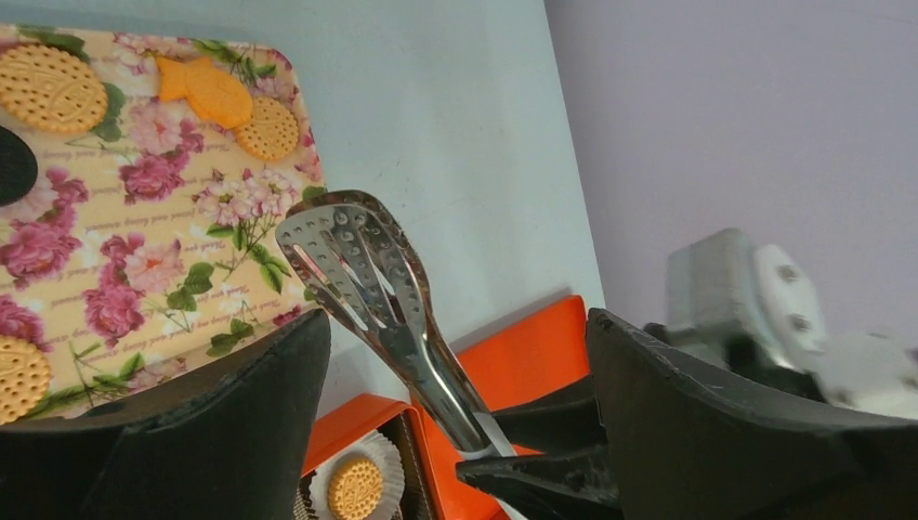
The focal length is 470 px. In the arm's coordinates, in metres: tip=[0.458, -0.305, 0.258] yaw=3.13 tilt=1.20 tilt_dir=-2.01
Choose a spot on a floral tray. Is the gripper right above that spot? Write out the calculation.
Floral tray: pixel (162, 249)
Spot straight below the gripper: (397, 316)
Offset right in the image ≈ -0.027 m
Offset up in the image ≈ 0.046 m
Image right, in the arm's axes = (cos(yaw), sin(yaw)) = (cos(3.13), sin(3.13)) = (-1.000, 0.012)
Image up, in the arm's axes = (-sin(yaw), cos(yaw)) = (-0.012, -1.000)
Move = offset right × image right + offset up × image up = -0.027 × (-1.000, 0.012) + 0.046 × (-0.012, -1.000) = (0.026, -0.046) m
Goal = tip + move = (0.458, -0.305) + (0.026, -0.046) = (0.484, -0.351) m
Length of the move = √(0.026² + (-0.046)²) = 0.053 m
Lined up (within 0.02 m)? 0.053 ≥ 0.02, so no
